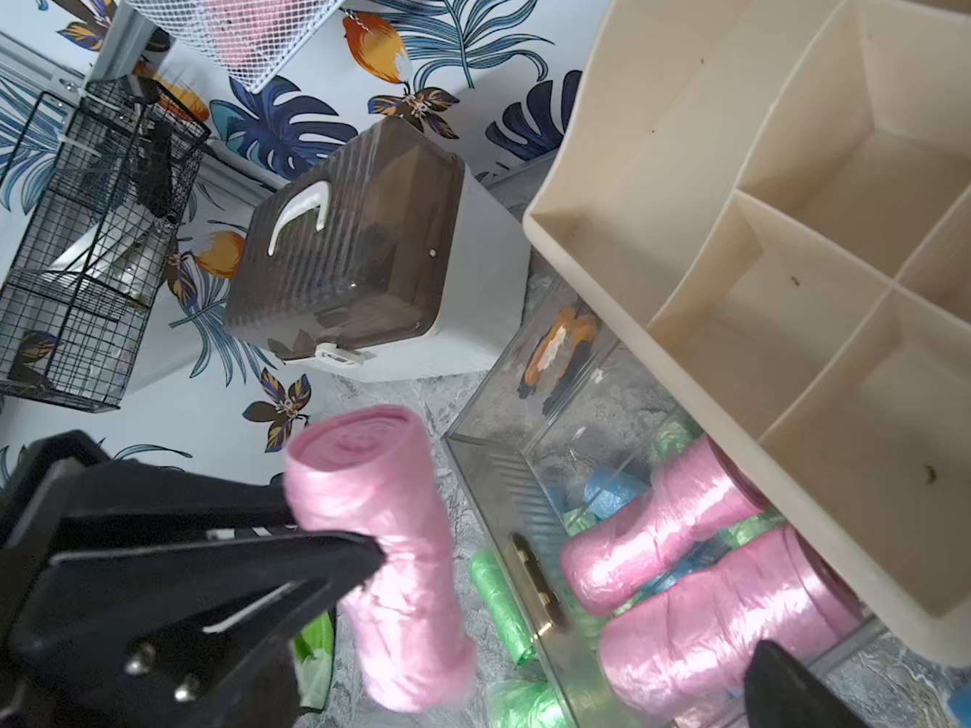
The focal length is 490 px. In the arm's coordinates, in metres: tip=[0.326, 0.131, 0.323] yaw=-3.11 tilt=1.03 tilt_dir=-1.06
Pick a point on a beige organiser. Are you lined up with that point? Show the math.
Beige organiser: pixel (890, 206)
Where the gripper would land, going straight down: (723, 646)
Gap right in the image ≈ 0.081 m
Gap up in the image ≈ 0.121 m
Image right, in the arm's axes = (cos(yaw), sin(yaw)) = (cos(-3.11), sin(-3.11)) = (-1.000, -0.032)
Image up, in the arm's axes = (-sin(yaw), cos(yaw)) = (0.032, -1.000)
Move = gap right × image right + gap up × image up = 0.081 × (-1.000, -0.032) + 0.121 × (0.032, -1.000) = (-0.077, -0.124) m
Goal = tip + move = (0.326, 0.131) + (-0.077, -0.124) = (0.249, 0.007) m
Distance to move = √((-0.077)² + (-0.124)²) = 0.146 m
Lined up (within 0.02 m)? 0.146 ≥ 0.02, so no
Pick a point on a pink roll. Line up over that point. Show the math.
Pink roll: pixel (360, 467)
Where the gripper would land, going straight down: (723, 646)
Gap right in the image ≈ -0.066 m
Gap up in the image ≈ 0.048 m
Image right, in the arm's axes = (cos(yaw), sin(yaw)) = (cos(-3.11), sin(-3.11)) = (-1.000, -0.032)
Image up, in the arm's axes = (-sin(yaw), cos(yaw)) = (0.032, -1.000)
Move = gap right × image right + gap up × image up = -0.066 × (-1.000, -0.032) + 0.048 × (0.032, -1.000) = (0.068, -0.046) m
Goal = tip + move = (0.326, 0.131) + (0.068, -0.046) = (0.394, 0.085) m
Distance to move = √(0.068² + (-0.046)²) = 0.082 m
Lined up before the move (within 0.02 m)? 0.082 ≥ 0.02, so no
